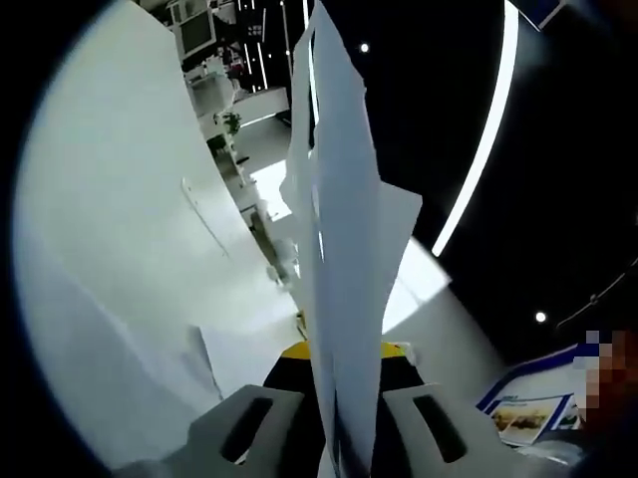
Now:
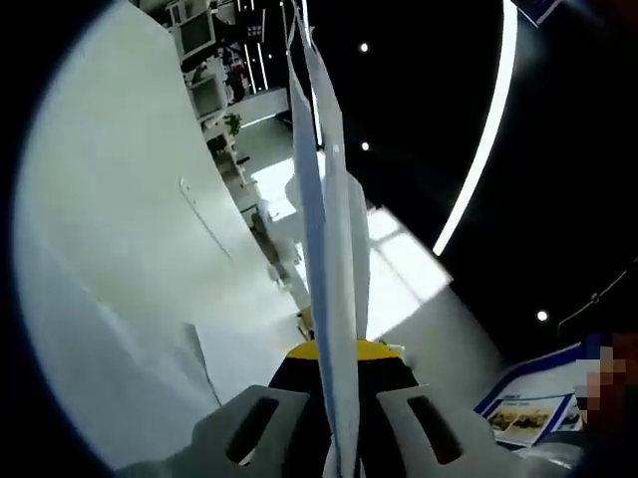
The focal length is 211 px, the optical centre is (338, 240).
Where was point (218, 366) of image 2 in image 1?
[222, 368]
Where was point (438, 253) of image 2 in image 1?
[437, 254]
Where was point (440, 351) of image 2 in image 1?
[438, 351]
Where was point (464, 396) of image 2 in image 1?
[463, 397]
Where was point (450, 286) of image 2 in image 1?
[448, 287]
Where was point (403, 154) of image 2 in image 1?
[402, 155]
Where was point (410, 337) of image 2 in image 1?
[408, 337]
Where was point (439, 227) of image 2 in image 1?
[438, 228]
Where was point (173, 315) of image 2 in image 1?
[178, 317]
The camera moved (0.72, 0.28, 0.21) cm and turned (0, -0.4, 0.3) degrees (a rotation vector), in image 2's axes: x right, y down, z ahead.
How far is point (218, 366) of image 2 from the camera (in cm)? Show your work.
Same point in image 1: (222, 368)
Lens distortion: too large to triangulate
Depth ~ 18.6 cm
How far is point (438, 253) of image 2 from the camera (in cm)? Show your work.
Same point in image 1: (437, 254)
Lens distortion: too large to triangulate
Depth ~ 251.5 cm
